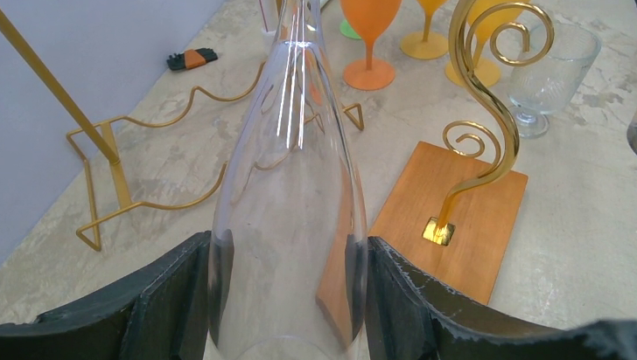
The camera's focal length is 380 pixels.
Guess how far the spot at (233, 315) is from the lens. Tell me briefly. Looks like 12.0 centimeters.
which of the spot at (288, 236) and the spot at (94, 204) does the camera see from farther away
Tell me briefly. The spot at (94, 204) sits farther back.
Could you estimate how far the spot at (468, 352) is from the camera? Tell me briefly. Around 6.1 centimeters.
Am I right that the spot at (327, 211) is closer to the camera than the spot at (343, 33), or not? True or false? true
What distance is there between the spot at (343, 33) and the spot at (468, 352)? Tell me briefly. It's about 62.8 centimeters.
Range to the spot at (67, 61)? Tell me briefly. Around 44.1 centimeters.
